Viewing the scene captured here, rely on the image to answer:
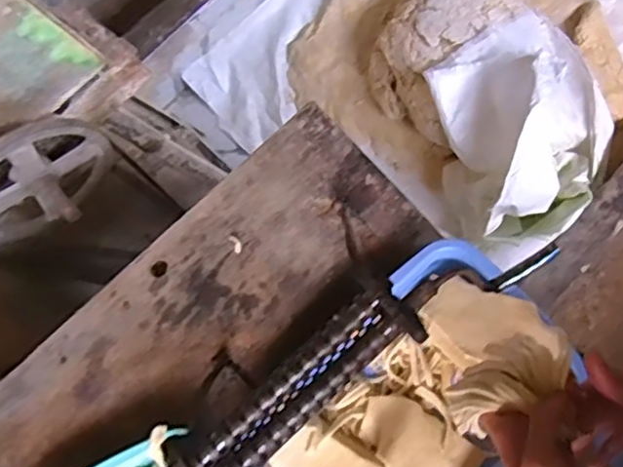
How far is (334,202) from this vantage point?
28.35 inches

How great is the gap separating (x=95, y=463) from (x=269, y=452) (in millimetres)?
368

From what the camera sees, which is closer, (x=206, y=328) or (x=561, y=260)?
(x=206, y=328)

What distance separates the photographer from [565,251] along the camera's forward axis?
122.0cm

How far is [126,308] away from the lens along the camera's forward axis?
0.779m

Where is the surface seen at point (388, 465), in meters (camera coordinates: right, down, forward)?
(0.079, 0.220, 0.623)

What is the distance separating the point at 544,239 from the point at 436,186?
350 mm

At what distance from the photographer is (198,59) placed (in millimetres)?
1707

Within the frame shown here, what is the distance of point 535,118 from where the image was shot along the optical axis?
131.5cm

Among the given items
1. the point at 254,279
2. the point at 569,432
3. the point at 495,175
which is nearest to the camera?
the point at 569,432

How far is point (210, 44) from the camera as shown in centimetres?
166.6

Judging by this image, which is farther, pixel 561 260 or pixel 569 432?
pixel 561 260

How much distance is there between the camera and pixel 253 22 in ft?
5.552

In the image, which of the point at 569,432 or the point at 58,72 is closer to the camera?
the point at 569,432

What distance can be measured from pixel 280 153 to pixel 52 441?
38.1 cm

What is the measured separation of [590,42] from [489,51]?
281 millimetres

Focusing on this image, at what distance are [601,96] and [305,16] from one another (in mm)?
807

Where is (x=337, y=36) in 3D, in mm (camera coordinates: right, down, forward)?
(77, -515, 1661)

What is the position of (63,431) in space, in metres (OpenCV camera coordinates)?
(-0.243, 0.203, 0.772)

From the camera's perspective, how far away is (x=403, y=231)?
2.260 ft

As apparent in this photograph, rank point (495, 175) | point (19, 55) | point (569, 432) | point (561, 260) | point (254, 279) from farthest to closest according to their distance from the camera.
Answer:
point (495, 175) > point (561, 260) > point (19, 55) > point (254, 279) > point (569, 432)

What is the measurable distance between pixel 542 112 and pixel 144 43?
94.0 cm

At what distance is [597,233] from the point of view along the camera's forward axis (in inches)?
48.54
